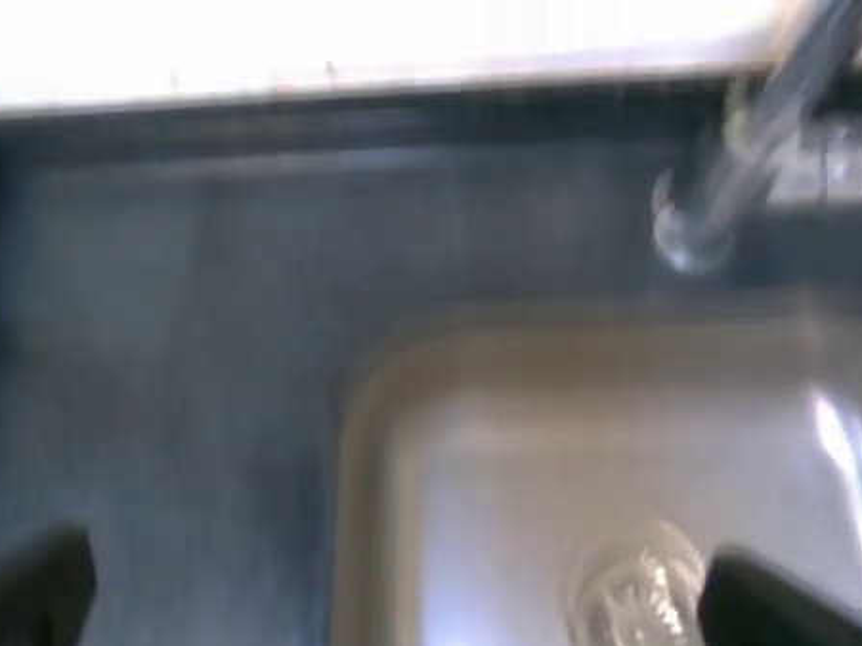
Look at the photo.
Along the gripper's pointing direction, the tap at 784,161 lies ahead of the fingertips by 282 millimetres.
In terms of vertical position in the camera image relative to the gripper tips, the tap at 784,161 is further up.
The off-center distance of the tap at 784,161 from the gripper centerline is 206 millimetres right.
